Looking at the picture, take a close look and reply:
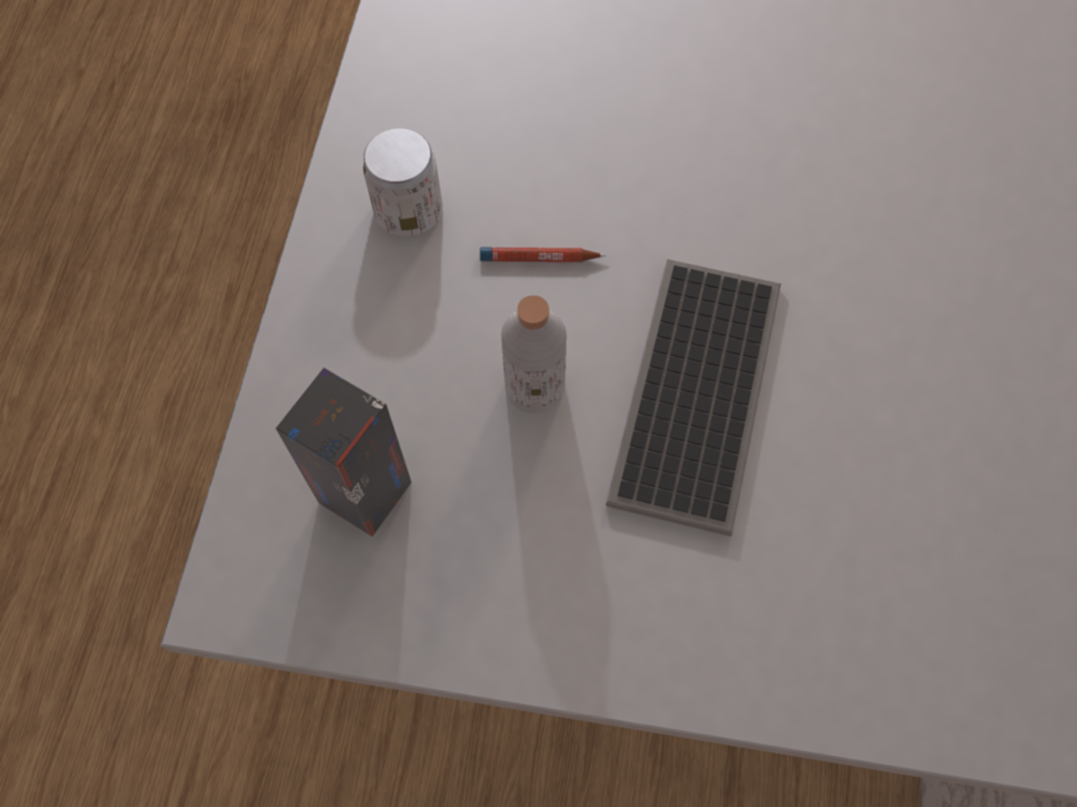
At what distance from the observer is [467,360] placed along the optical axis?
1180 mm

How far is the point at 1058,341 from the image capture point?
118.4 cm

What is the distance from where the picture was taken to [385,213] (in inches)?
47.55

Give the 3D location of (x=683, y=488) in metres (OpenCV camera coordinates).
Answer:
(0.147, 0.086, 1.097)

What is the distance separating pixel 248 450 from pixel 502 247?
0.358 meters

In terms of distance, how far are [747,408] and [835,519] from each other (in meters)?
0.145

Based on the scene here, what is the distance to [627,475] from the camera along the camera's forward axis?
1103 millimetres

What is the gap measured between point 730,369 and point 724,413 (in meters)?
0.054

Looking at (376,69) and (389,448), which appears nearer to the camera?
(389,448)

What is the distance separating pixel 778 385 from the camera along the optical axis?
3.819ft

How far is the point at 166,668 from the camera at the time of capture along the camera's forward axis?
188.0 cm

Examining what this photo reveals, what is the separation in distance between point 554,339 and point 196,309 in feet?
4.424

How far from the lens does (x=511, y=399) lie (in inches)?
45.21

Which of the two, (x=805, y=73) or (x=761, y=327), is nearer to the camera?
(x=761, y=327)

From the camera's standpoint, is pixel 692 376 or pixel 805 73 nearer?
pixel 692 376

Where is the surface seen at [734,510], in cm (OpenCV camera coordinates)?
(19.8, 10.8, 109.0)

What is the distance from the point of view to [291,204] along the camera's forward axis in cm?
228.7

